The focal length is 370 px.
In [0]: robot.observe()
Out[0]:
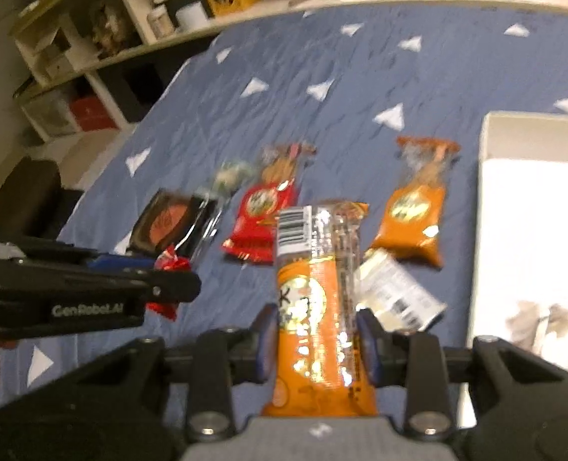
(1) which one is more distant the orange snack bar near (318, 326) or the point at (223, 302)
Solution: The point at (223, 302).
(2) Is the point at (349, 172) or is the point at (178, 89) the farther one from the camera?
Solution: The point at (178, 89).
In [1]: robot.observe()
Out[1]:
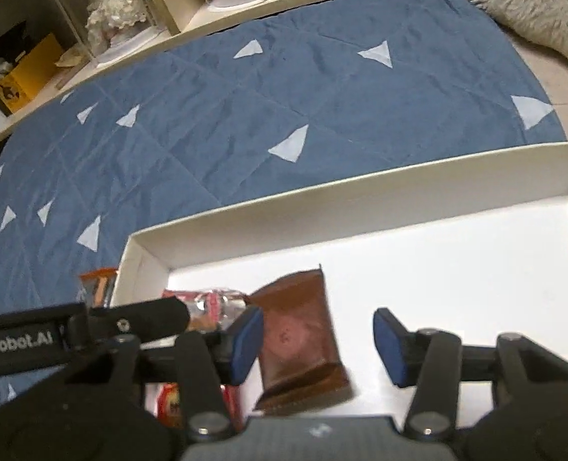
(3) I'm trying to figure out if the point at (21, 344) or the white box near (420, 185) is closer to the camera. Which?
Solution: The point at (21, 344).
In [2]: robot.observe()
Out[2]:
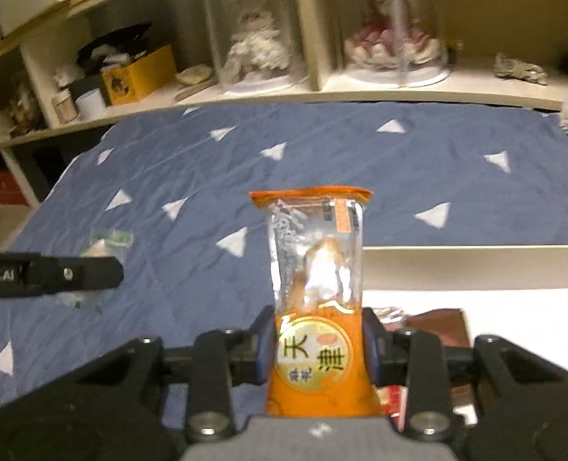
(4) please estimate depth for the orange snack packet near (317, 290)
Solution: 0.130 m.
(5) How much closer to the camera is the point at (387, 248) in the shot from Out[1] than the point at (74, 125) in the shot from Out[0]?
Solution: 1.115 m.
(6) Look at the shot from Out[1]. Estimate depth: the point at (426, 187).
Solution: 0.216 m.
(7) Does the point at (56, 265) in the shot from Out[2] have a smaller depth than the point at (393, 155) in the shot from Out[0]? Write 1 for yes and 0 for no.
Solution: 1
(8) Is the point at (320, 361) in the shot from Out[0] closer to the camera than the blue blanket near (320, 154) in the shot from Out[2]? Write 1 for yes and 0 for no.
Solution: 1
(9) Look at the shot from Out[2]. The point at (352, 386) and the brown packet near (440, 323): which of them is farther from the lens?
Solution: The brown packet near (440, 323).
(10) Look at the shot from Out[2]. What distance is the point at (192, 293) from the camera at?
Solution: 0.370 m.
